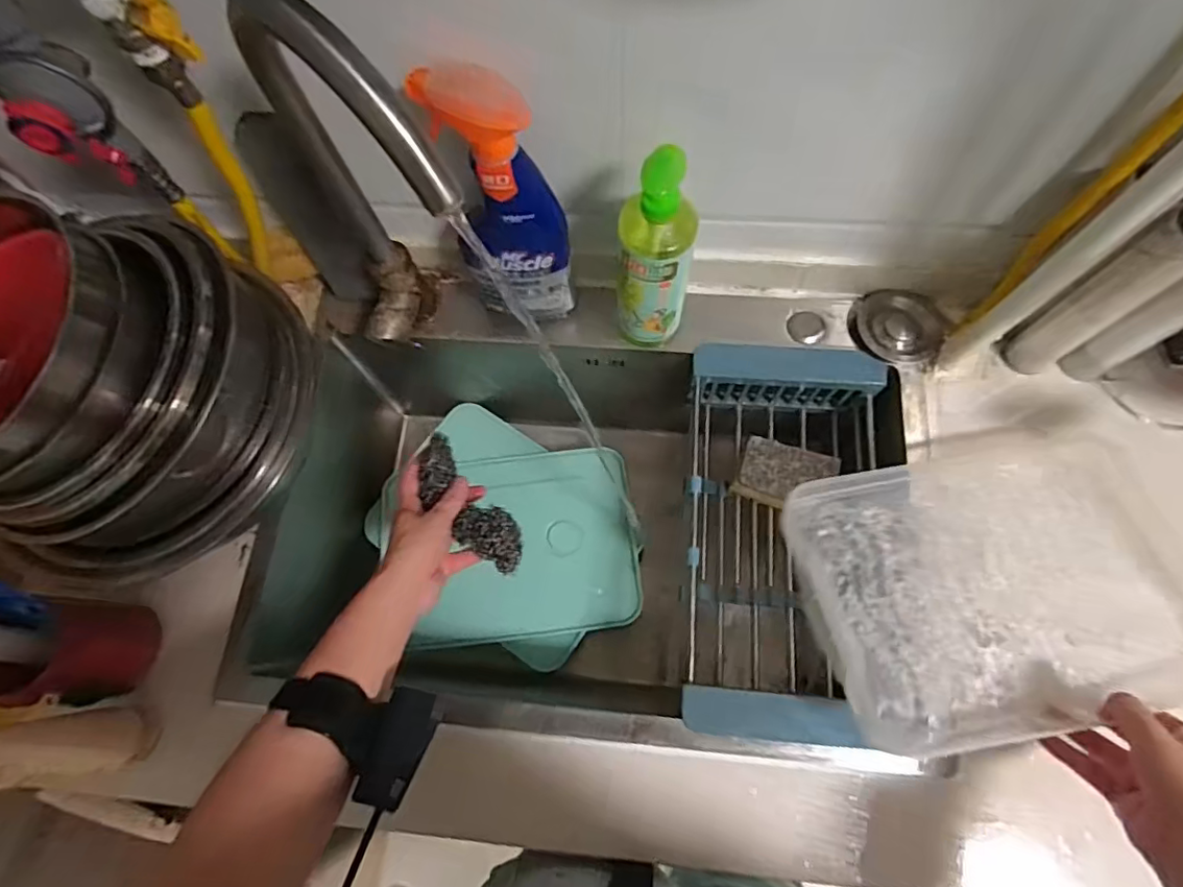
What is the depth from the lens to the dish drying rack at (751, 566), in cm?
59.5
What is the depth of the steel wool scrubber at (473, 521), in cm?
53.9
